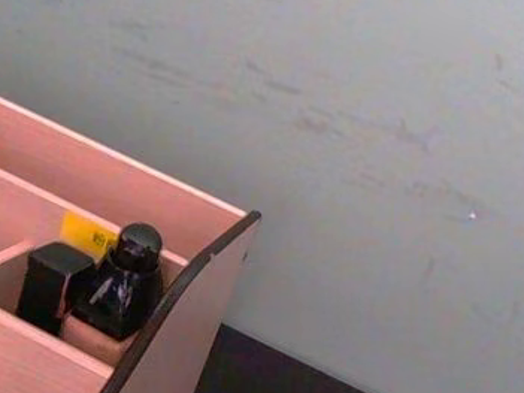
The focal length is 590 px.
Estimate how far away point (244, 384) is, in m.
0.40
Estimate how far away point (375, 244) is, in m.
0.41
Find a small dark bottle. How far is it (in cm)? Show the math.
Location: (120, 298)
Edge pixels: (100, 328), (158, 233)
Size in the image = sqrt((158 - 100)**2 + (328 - 233)**2) = 111 px
Physical size ~ 4.2 cm
Depth = focal length * physical size / size in the image = 590 * 4.2 / 111 = 22.3 cm
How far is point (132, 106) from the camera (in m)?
0.42
